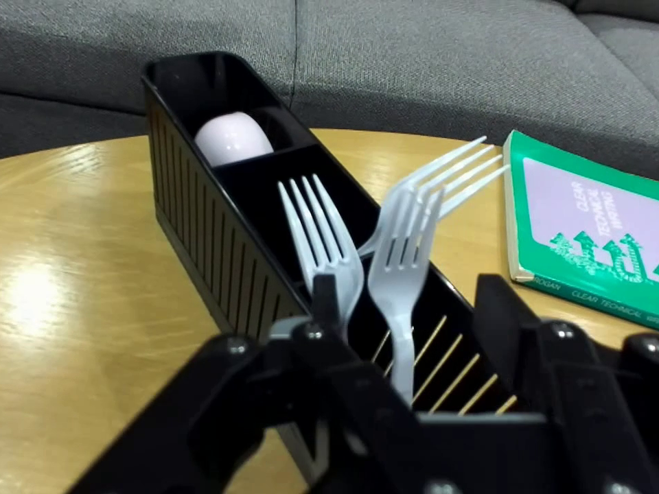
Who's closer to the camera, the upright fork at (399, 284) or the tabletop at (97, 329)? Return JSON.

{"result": "upright fork"}

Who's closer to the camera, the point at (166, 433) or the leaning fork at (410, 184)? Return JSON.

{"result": "point at (166, 433)"}

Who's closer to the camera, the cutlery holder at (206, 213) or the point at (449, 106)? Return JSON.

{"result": "cutlery holder at (206, 213)"}

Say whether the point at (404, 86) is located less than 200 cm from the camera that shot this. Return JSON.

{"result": true}

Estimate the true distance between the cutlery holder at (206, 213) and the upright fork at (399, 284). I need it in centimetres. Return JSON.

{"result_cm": 9.8}

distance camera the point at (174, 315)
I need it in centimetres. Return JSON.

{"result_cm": 30.1}

